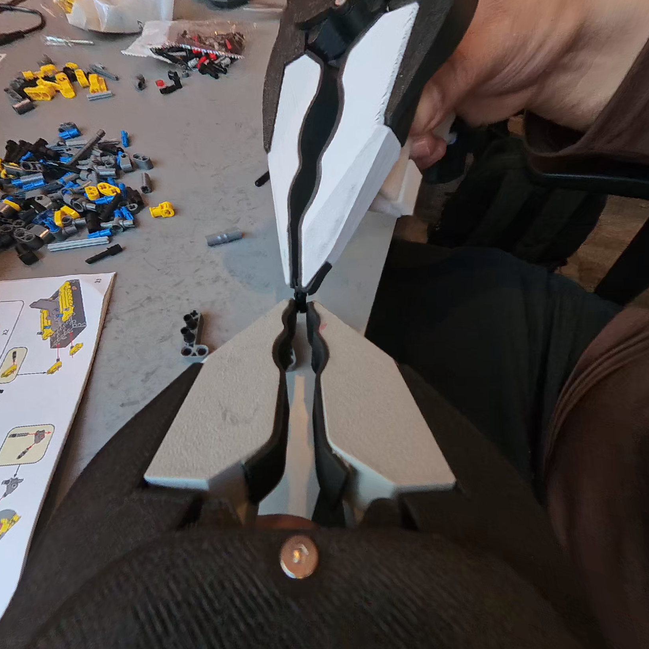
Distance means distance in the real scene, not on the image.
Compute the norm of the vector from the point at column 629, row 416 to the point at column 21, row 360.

~36.2 cm

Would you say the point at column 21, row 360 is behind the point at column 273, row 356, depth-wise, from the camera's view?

Yes

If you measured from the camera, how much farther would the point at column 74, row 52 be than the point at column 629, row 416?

~15.0 cm

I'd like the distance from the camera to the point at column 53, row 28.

~39.0 cm

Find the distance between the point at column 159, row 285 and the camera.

~19.9 cm

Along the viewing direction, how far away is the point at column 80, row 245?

~21.0 cm

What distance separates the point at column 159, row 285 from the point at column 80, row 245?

~6.9 cm

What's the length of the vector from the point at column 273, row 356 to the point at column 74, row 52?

~50.0 cm

